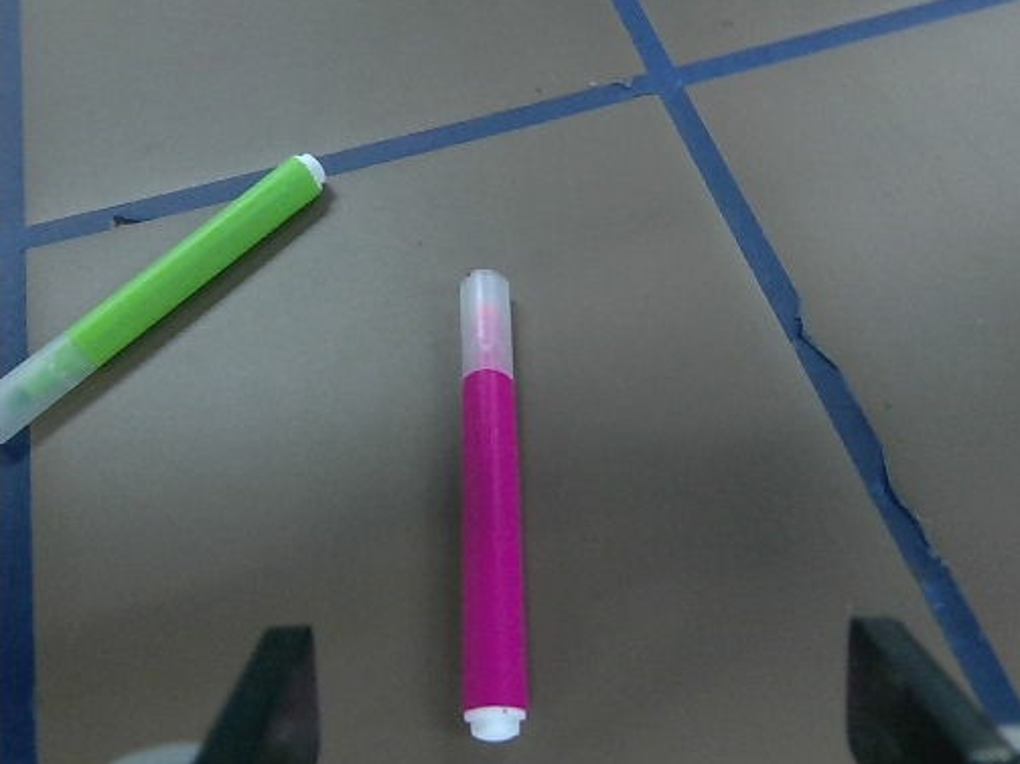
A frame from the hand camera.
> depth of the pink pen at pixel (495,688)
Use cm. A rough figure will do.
That's 23cm.
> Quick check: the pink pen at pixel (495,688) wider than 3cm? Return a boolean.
False
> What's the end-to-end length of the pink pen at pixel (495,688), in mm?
134mm or so.
